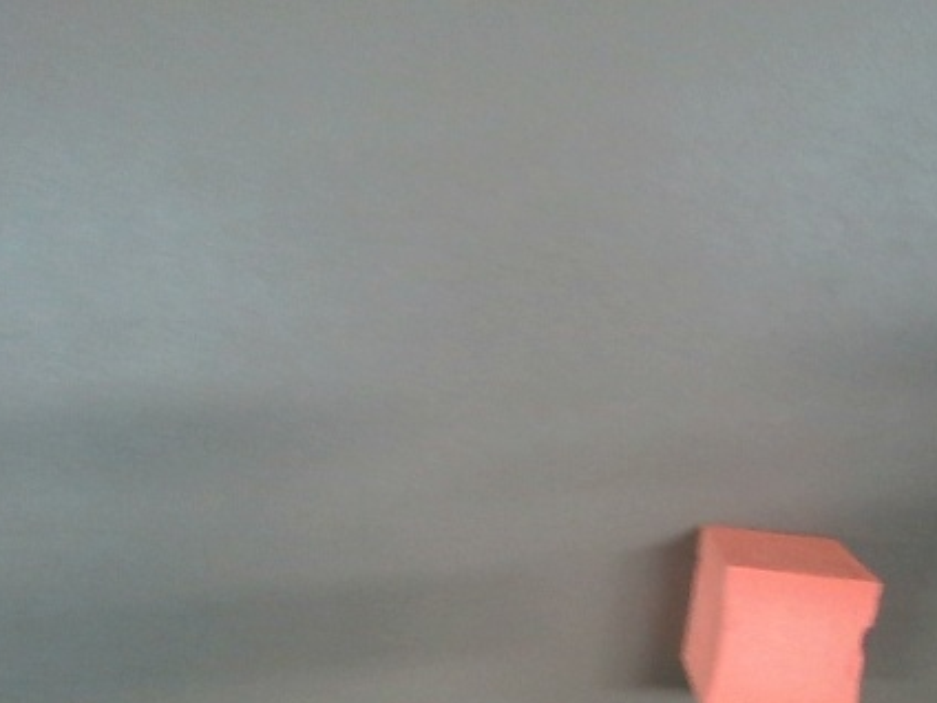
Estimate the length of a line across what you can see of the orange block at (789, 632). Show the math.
Actual size ≈ 7.3 cm
Endpoints: (689, 617), (863, 644)
Apparent size = √((863 - 689)² + (644 - 617)²) = 176 px
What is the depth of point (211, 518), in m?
0.363
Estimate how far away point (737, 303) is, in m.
0.351
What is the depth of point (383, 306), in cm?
34.8
